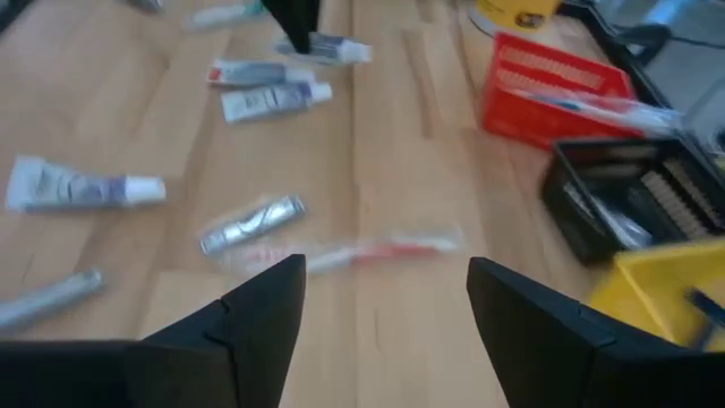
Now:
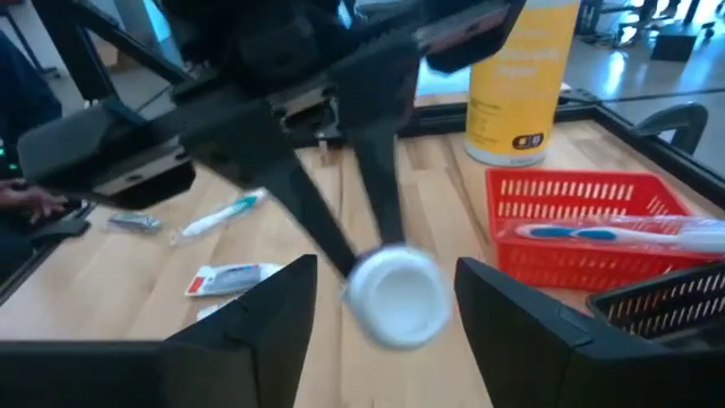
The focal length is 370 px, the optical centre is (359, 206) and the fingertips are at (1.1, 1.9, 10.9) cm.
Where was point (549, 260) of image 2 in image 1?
[530, 112]
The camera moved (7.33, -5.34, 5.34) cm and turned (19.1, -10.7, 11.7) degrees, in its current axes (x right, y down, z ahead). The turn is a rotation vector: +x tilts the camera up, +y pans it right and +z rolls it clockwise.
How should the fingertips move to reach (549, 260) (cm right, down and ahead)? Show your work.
Same point in image 1: (530, 112)
Lens distortion: small
Corrected for the turn = (530, 112) rotated by (-19.1, 10.7, -11.7) degrees = (600, 192)
Shift in y = 192 - 260 = -68 px
Pixels from centre = 192 - 206 = -14 px
Depth = (focal length * move down - pixels from centre * move ahead) / shift = (370 * (-5.34) - (-14) * 5.34) / (-68) = (-1975.8 - (-74.76)) / (-68) = -1901.04 / (-68) = 28.0 cm
Right of the camera ~ 14.5 cm
Down from the camera ~ 4.1 cm
From the fingertips = (right, down, depth) - fingertips = (14.5, 4.1, 28.0) - (1.1, 1.9, 10.9) = (13.4, 2.2, 17.1) cm
Between the fingers? no
